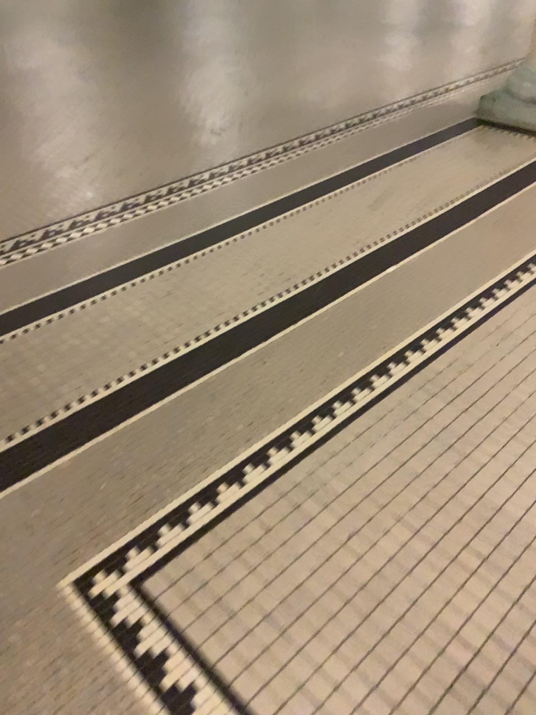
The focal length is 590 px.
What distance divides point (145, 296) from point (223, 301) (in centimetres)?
28

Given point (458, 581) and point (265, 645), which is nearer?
point (265, 645)

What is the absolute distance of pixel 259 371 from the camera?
1706 millimetres

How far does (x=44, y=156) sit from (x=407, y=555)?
9.59ft

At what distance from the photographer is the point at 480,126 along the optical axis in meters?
3.47

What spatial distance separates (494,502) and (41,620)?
0.96 metres

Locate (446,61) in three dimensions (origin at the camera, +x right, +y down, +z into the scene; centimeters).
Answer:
(134, -214, 441)

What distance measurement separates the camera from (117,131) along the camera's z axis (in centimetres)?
357

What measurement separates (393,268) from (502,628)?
134 centimetres

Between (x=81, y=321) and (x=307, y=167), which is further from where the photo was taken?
(x=307, y=167)

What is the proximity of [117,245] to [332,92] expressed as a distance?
8.05ft

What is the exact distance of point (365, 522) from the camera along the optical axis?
128 centimetres

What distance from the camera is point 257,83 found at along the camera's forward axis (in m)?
4.30

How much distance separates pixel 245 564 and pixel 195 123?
309 cm

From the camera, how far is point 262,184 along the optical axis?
112 inches

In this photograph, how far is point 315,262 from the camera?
2.20 meters

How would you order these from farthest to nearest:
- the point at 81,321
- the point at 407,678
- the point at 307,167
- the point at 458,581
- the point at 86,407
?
the point at 307,167 → the point at 81,321 → the point at 86,407 → the point at 458,581 → the point at 407,678

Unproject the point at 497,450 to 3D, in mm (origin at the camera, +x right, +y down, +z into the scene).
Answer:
(554, 240, 1429)

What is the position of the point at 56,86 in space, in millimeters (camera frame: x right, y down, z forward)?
(-1587, -1979, 4465)

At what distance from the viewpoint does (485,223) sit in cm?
243

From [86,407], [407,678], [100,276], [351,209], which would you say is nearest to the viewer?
[407,678]

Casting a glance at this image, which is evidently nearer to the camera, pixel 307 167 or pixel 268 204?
pixel 268 204

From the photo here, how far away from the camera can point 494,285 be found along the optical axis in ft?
6.66
